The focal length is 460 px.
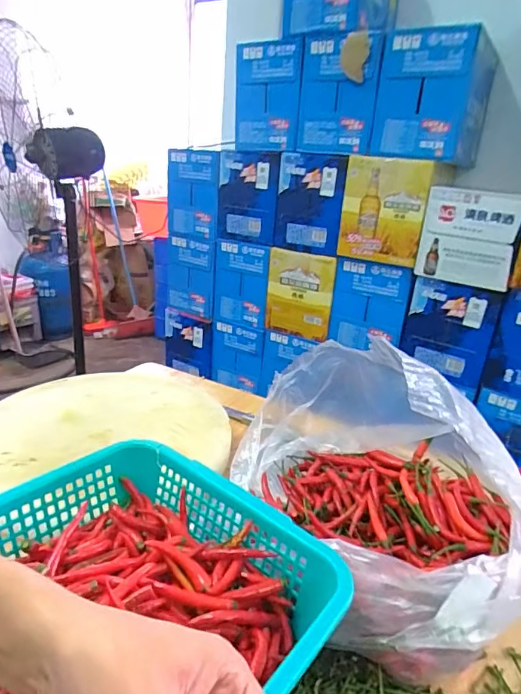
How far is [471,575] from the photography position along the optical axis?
1.262ft

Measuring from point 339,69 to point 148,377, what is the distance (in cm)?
95.7

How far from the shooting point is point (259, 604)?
1.320 ft

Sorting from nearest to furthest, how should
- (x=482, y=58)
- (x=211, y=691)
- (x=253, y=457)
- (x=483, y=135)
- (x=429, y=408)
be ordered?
(x=211, y=691), (x=429, y=408), (x=253, y=457), (x=482, y=58), (x=483, y=135)

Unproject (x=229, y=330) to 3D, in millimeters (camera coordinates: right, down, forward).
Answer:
(-114, -60, 1682)

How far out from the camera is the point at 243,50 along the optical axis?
1.322 m

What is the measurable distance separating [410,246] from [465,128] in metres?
0.319

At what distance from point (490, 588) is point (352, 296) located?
1.064 meters

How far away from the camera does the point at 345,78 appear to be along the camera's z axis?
1224 mm

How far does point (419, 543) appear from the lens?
49.6 centimetres

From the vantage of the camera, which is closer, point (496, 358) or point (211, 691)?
point (211, 691)

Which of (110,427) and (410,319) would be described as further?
(410,319)

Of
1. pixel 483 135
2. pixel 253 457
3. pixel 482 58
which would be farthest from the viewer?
pixel 483 135

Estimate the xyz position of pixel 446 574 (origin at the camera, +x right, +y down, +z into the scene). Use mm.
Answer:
(152, 186, 376)

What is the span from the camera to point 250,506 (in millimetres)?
440

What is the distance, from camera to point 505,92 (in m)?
1.205

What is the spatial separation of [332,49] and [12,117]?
962 mm

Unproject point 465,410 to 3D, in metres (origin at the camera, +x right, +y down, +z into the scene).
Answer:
(0.218, 0.067, 0.490)

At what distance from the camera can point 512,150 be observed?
1.289m

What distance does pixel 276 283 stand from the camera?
1.507 meters

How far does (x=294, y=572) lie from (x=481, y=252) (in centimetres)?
100.4

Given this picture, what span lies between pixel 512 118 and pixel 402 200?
37.0 centimetres
